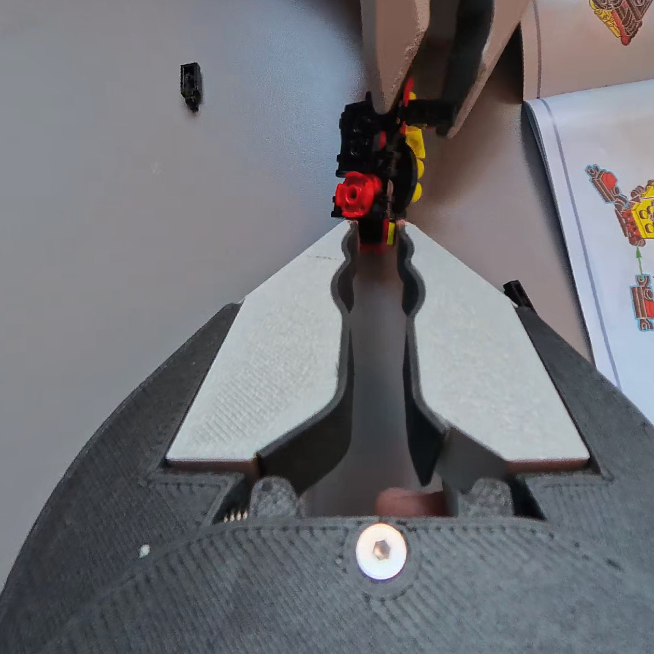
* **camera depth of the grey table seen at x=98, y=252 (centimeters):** 18.6
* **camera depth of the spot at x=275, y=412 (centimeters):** 7.6
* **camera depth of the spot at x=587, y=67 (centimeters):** 14.2
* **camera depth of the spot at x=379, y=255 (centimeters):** 16.1
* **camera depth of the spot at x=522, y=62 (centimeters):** 15.9
